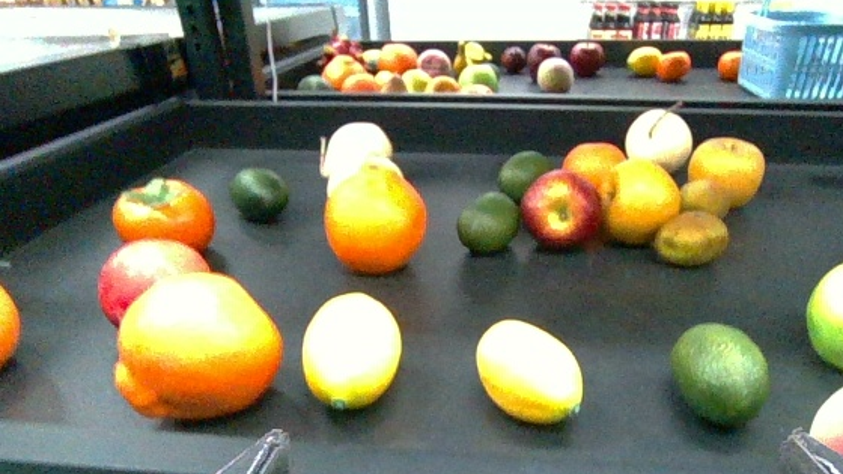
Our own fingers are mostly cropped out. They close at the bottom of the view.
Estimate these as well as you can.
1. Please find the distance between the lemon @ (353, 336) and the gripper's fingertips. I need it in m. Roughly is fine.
0.30 m.
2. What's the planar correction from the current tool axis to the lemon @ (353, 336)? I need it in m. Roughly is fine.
0.09 m to the left and 0.13 m down.
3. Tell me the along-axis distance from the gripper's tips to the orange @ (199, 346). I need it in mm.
222 mm.
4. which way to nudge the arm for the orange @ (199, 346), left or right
Left.
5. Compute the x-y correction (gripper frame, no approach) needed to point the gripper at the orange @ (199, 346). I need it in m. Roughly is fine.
0.18 m to the left and 0.12 m down.
